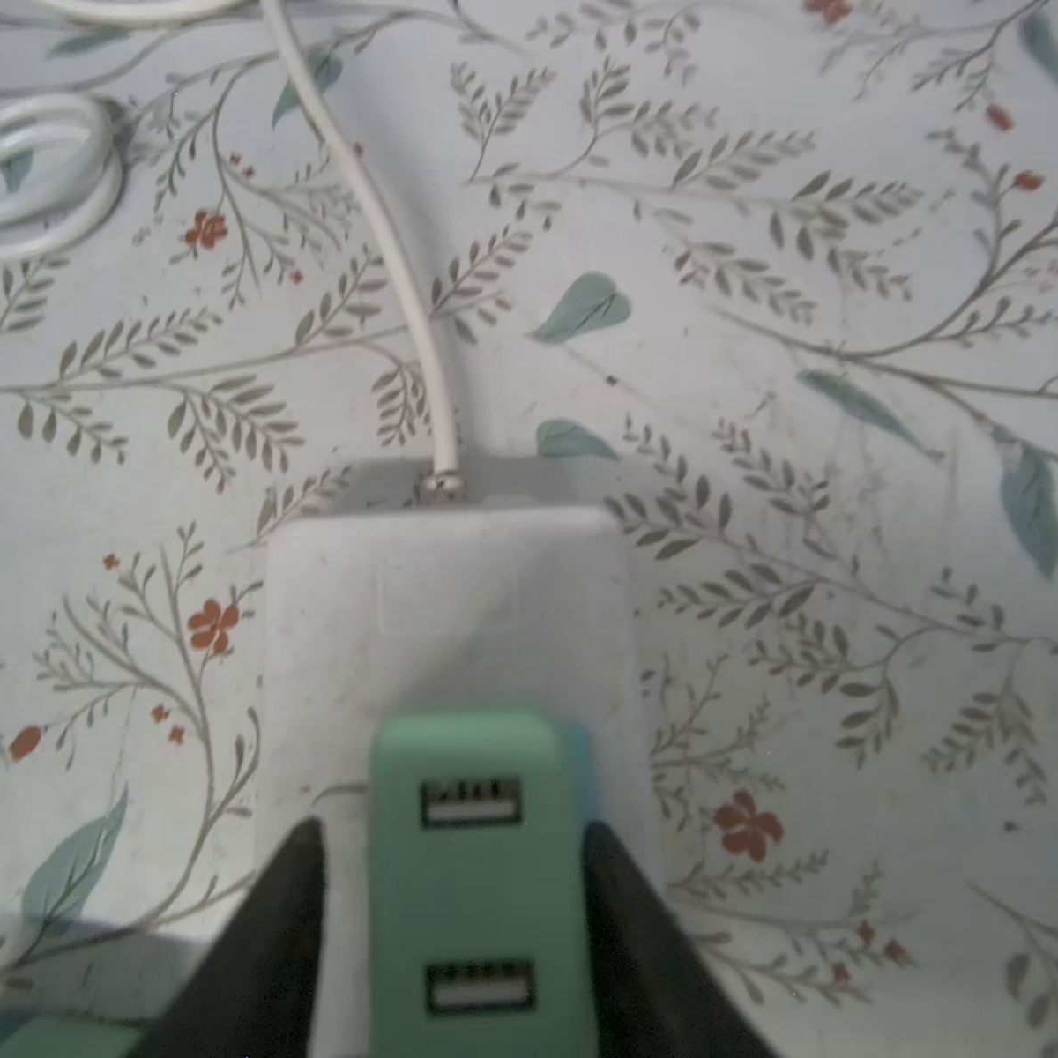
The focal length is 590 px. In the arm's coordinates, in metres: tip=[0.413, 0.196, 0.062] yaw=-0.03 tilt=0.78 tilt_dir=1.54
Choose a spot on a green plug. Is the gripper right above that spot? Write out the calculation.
Green plug: pixel (475, 915)
Spot straight below the gripper: (445, 854)
Gap right in the image ≈ 0.004 m
Gap up in the image ≈ -0.002 m
Image right, in the arm's axes = (cos(yaw), sin(yaw)) = (cos(-0.03), sin(-0.03)) = (1.000, -0.030)
Image up, in the arm's axes = (-sin(yaw), cos(yaw)) = (0.030, 1.000)
Move = gap right × image right + gap up × image up = 0.004 × (1.000, -0.030) + (-0.002) × (0.030, 1.000) = (0.004, -0.002) m
New position = tip + move = (0.413, 0.196) + (0.004, -0.002) = (0.417, 0.194) m
Distance to move = √(0.004² + (-0.002)²) = 0.004 m
Lined up (within 0.02 m)? 0.004 < 0.02, so yes
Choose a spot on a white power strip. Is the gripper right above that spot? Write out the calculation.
White power strip: pixel (442, 596)
Spot straight below the gripper: (445, 854)
Gap right in the image ≈ 0.000 m
Gap up in the image ≈ 0.042 m
Image right, in the arm's axes = (cos(yaw), sin(yaw)) = (cos(-0.03), sin(-0.03)) = (1.000, -0.030)
Image up, in the arm's axes = (-sin(yaw), cos(yaw)) = (0.030, 1.000)
Move = gap right × image right + gap up × image up = 0.000 × (1.000, -0.030) + 0.042 × (0.030, 1.000) = (0.001, 0.042) m
New position = tip + move = (0.413, 0.196) + (0.001, 0.042) = (0.414, 0.238) m
Distance to move = √(0.001² + 0.042²) = 0.042 m
Lined up (within 0.02 m)? 0.042 ≥ 0.02, so no
